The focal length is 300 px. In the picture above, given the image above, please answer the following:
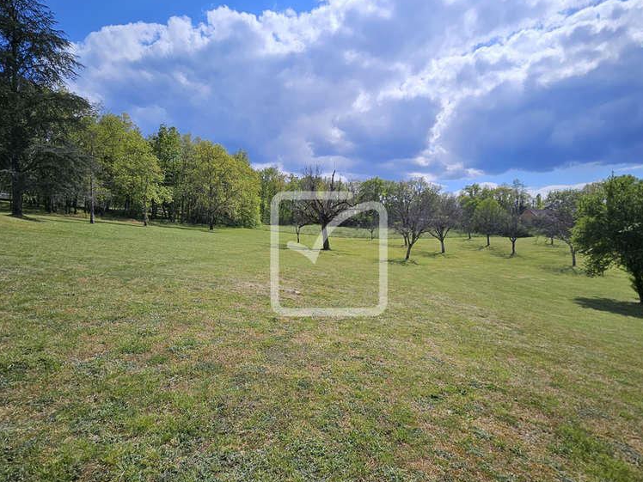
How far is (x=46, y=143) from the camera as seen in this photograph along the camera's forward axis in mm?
29000

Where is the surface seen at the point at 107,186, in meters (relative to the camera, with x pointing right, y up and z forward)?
(-31.38, 7.84, 45.56)

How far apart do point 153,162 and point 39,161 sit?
716 inches

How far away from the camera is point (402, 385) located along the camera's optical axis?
5.97 m

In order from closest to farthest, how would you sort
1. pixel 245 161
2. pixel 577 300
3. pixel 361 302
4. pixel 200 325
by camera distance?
pixel 200 325 → pixel 361 302 → pixel 577 300 → pixel 245 161

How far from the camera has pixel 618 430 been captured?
493cm

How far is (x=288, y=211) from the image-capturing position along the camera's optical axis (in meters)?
63.5

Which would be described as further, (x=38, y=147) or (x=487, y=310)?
(x=38, y=147)

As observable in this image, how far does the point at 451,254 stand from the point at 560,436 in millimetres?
44303

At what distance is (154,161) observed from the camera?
45942 millimetres

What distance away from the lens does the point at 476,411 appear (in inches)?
205

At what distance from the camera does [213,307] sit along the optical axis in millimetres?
9506

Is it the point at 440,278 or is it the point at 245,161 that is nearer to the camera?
the point at 440,278

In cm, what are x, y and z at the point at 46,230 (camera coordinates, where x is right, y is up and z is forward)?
(-1839, 58, 2083)

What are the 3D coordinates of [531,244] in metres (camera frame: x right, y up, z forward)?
(43.61, -1.01, 60.83)

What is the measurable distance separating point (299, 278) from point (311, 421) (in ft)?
37.3

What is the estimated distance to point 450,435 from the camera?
455 cm

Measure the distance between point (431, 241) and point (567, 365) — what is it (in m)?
60.5

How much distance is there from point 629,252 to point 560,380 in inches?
800

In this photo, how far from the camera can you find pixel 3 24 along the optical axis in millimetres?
26691

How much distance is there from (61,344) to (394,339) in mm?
7755

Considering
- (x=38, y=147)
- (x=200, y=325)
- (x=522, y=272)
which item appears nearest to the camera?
(x=200, y=325)

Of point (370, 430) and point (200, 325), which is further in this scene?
point (200, 325)
